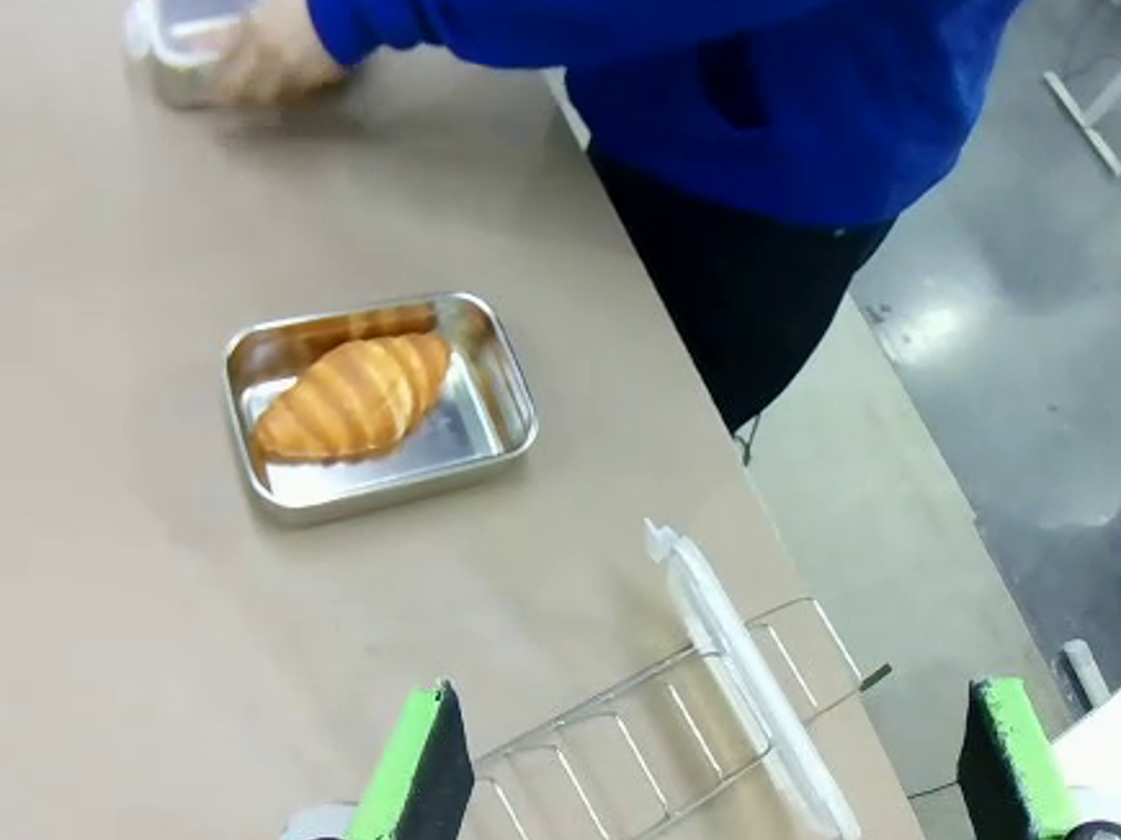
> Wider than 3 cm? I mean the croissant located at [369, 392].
Yes.
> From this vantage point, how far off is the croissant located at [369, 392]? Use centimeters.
Approx. 57.4 cm.
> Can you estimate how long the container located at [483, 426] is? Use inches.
Approx. 7.6 in.
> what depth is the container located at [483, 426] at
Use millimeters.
Approx. 637 mm.
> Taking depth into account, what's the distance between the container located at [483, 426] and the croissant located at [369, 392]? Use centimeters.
Approx. 9.1 cm.
